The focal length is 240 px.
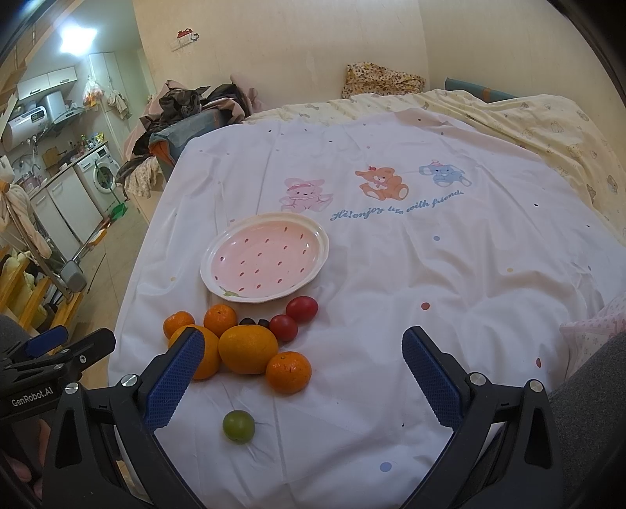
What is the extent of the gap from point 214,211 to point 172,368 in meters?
0.464

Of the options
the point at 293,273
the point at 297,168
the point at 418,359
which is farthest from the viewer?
the point at 297,168

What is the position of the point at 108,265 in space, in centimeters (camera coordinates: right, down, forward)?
(-146.6, 3.9, 138.4)

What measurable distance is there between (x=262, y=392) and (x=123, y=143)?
332.8 cm

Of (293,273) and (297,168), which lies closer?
(293,273)

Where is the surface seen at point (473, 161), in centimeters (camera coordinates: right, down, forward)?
(43.6, -25.3, 46.9)

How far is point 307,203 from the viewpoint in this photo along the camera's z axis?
1.541 feet

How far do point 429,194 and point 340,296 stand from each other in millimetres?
289

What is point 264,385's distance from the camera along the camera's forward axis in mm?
217

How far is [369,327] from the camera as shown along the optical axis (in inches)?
9.91

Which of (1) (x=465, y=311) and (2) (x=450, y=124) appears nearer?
(1) (x=465, y=311)

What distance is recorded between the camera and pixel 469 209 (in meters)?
0.350

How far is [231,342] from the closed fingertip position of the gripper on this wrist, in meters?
0.132

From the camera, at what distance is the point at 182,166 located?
1.835ft

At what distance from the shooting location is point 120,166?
7.115ft

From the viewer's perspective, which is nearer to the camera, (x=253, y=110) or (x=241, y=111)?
(x=241, y=111)

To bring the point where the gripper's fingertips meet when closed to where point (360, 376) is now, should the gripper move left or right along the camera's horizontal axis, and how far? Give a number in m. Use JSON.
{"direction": "right", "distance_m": 0.053}

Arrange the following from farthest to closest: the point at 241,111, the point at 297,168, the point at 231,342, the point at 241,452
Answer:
the point at 241,111 > the point at 297,168 > the point at 231,342 > the point at 241,452

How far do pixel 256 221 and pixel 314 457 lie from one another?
37.1cm

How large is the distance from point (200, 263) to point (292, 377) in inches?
9.23

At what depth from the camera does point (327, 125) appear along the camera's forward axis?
0.813 metres

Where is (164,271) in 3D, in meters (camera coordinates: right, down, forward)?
(-0.234, 0.019, 0.359)

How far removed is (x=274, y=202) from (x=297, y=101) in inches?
54.12

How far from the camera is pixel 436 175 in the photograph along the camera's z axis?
0.456 m

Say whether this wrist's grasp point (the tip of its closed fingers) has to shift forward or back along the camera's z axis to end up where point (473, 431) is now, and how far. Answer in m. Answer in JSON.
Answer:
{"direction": "back", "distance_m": 0.090}

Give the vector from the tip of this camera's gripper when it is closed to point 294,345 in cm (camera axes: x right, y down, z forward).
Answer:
(-1.1, 5.7, 12.6)

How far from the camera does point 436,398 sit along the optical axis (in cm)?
6.8
